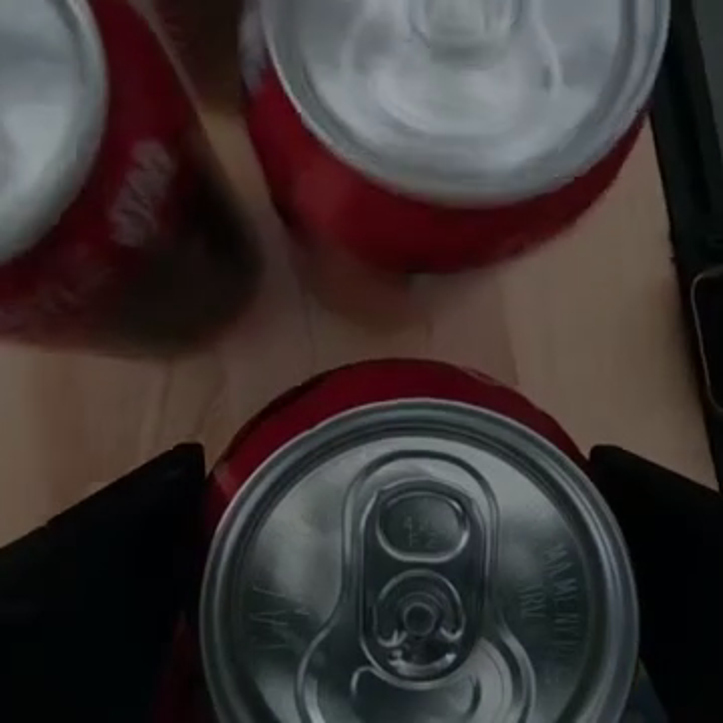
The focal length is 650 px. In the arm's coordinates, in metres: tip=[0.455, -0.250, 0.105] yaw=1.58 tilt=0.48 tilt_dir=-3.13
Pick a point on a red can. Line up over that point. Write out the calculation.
Red can: pixel (446, 111)
Spot straight below the gripper: (397, 480)
Gap right in the picture ≈ 0.005 m
Gap up in the picture ≈ 0.050 m
Picture right, in the arm's axes = (cos(yaw), sin(yaw)) = (cos(1.58), sin(1.58)) = (-0.009, 1.000)
Picture up, in the arm's axes = (-sin(yaw), cos(yaw)) = (-1.000, -0.009)
Move = gap right × picture right + gap up × picture up = 0.005 × (-0.009, 1.000) + 0.050 × (-1.000, -0.009) = (-0.050, 0.005) m
New position = tip + move = (0.455, -0.250) + (-0.050, 0.005) = (0.405, -0.245) m
Length of the move = √((-0.050)² + 0.005²) = 0.050 m
Lined up already (within 0.02 m)? 0.050 ≥ 0.02, so no
